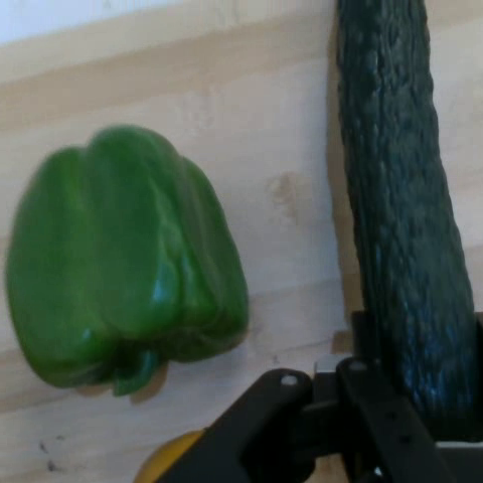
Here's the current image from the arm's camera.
> What does the green bell pepper at pixel (125, 279) measure across (centimeters)? No need to be exact.
8
> How far from the camera would you say the long dark green cucumber at pixel (418, 297) is (centimeters)? No need to be exact.
16
> Quick check: how far is the green bell pepper at pixel (125, 279) from the long dark green cucumber at pixel (418, 297) (centimeters)? No need to be exact.
9
> what is distance of the green bell pepper at pixel (125, 279) to the camera
Report lengths in centimeters. No need to be exact.
19
